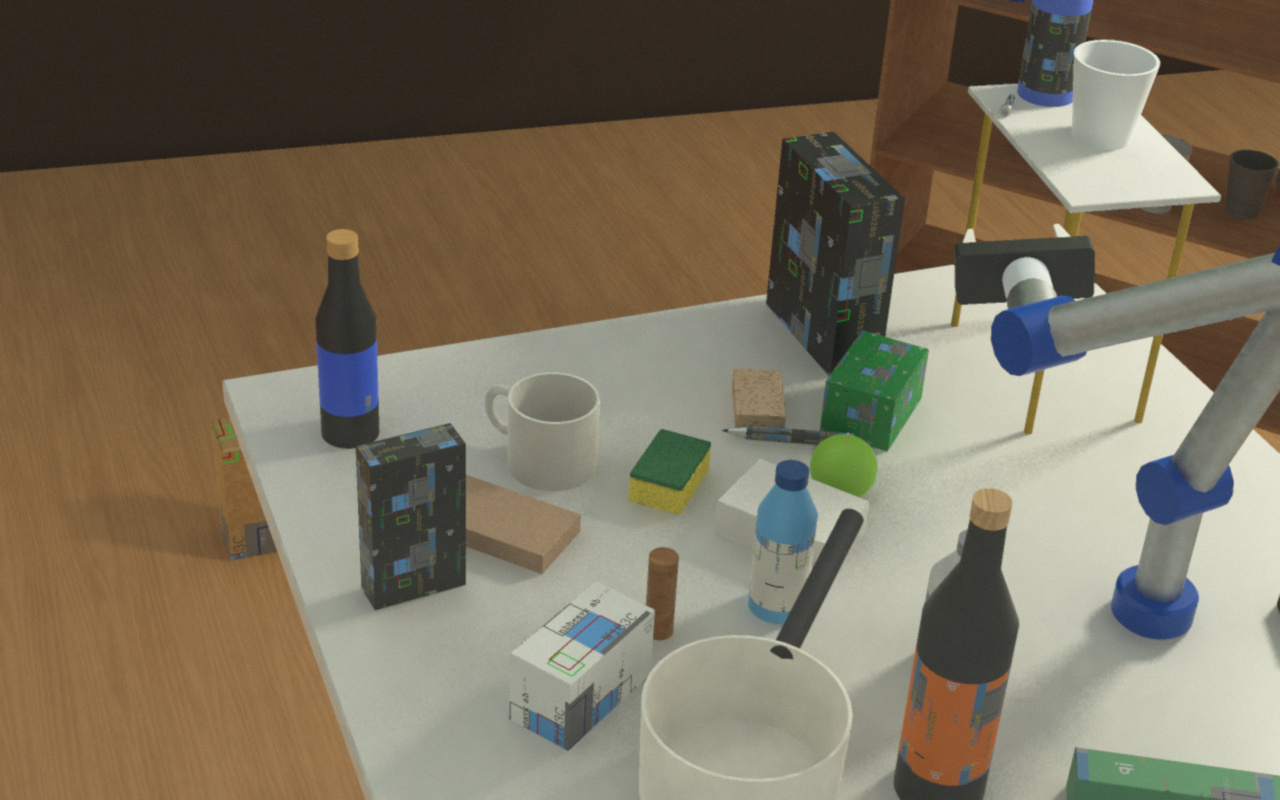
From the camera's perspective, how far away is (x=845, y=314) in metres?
2.099

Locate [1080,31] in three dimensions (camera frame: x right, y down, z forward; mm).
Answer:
(459, -384, 2027)

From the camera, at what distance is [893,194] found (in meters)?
2.048

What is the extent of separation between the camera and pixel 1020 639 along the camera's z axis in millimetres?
1793

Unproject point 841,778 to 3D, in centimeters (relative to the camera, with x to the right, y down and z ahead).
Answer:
(16.4, 30.7, 158.0)

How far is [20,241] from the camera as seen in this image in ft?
13.302

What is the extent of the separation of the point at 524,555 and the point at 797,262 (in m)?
0.528

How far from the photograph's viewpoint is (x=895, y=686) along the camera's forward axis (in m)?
1.732

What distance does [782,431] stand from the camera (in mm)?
2027

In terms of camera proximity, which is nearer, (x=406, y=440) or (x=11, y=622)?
(x=406, y=440)

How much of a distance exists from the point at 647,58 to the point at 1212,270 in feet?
10.254

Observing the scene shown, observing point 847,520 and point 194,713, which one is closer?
point 847,520

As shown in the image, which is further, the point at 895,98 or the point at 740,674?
the point at 895,98

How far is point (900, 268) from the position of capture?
309.7cm

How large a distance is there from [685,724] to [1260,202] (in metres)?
1.459

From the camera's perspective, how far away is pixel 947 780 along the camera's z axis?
157.5cm

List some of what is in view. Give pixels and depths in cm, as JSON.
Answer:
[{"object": "mug", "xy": [549, 443], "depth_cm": 191.3}]

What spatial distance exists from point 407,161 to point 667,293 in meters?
0.794
